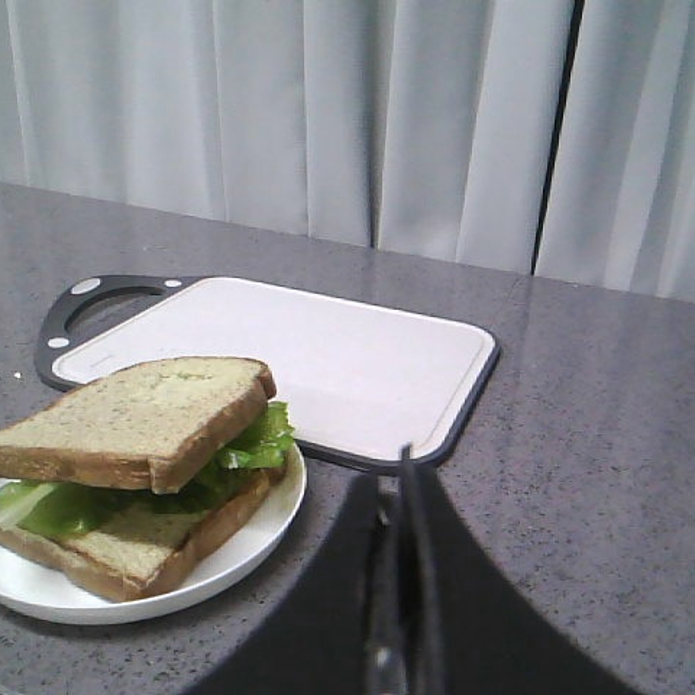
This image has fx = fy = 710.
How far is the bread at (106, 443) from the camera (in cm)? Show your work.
Real size ≈ 14.4 cm
Edge pixels: (7, 477), (274, 388)
Size in the image = √((274 − 7)² + (477 − 388)²) = 281 px
Depth = focal length × real size / size in the image = 710 × 14.4 / 281 = 36.4 cm
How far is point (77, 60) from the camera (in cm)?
91.2
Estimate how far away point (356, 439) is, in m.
0.474
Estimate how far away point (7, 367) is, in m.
0.548
